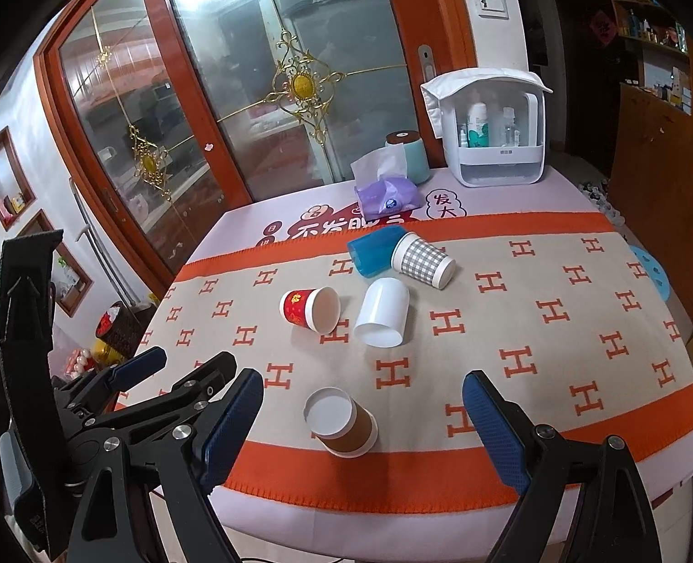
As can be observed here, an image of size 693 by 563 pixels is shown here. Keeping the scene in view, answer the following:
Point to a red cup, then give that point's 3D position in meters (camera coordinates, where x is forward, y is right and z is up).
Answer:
(311, 308), at (0.402, -0.051, -0.039)

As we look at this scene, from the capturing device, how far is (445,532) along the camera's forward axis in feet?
0.648

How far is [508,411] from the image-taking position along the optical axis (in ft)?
0.251

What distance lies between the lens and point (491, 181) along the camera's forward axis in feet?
2.091

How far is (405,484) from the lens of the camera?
0.833 ft

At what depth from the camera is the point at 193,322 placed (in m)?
0.569

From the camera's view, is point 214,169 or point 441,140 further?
point 214,169

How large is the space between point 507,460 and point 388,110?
87.4cm

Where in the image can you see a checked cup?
(423,260)

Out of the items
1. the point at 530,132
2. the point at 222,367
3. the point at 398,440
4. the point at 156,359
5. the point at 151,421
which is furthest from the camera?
the point at 530,132

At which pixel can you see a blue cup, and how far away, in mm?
(371,252), 484 mm

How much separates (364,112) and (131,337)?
62.97 inches

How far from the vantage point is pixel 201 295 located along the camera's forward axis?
2.061ft

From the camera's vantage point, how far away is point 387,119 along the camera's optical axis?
744 mm

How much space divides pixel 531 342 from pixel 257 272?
1.844 feet

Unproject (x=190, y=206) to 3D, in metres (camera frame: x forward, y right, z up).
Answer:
(1.109, -0.719, 0.354)

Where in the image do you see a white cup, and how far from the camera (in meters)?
(381,313), 0.374 meters

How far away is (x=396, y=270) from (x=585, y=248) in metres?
0.407

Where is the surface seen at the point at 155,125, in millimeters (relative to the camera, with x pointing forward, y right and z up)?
(822, -800, 661)

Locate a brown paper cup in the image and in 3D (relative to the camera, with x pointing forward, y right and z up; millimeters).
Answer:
[344,423], at (252, -3, -139)

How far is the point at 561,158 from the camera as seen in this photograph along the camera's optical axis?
2.228m

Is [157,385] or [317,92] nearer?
[157,385]
